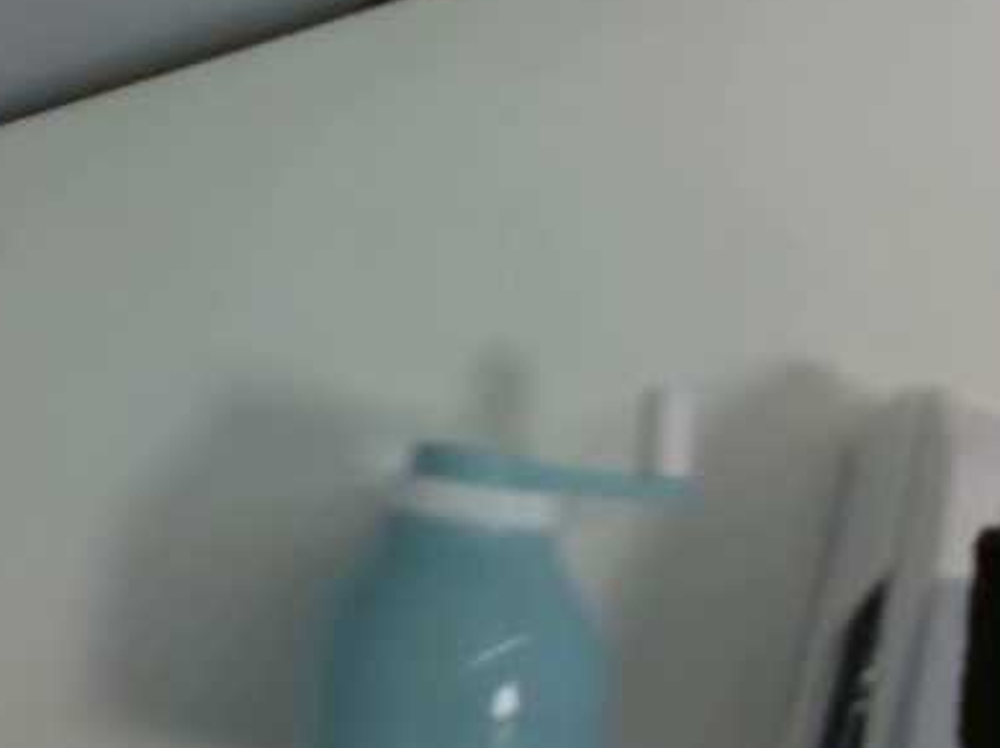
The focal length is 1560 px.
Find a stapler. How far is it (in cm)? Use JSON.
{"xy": [898, 664], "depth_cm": 31.3}
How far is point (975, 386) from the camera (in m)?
0.38
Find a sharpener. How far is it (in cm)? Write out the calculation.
Position in the image: (461, 664)
Endpoints: (341, 589), (604, 658)
Size in pixels = √((604 - 341)² + (658 - 589)²) = 272 px
Actual size ≈ 5.6 cm
Distance = focal length × actual size / size in pixels = 1560 × 5.6 / 272 = 32.1 cm
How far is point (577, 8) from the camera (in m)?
0.40
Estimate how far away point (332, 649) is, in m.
0.30
